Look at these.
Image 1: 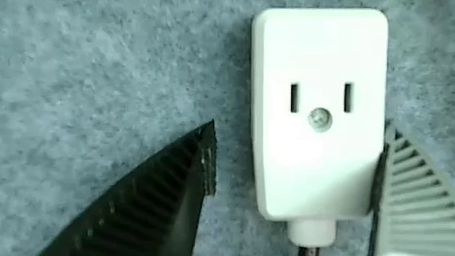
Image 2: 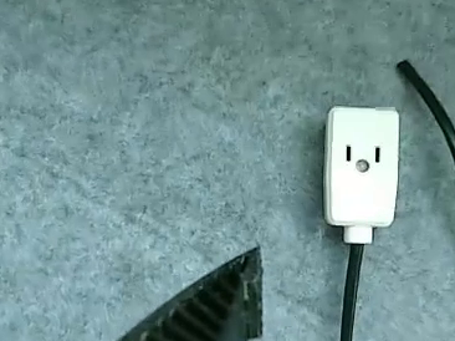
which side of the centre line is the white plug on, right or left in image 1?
right
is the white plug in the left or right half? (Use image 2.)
right
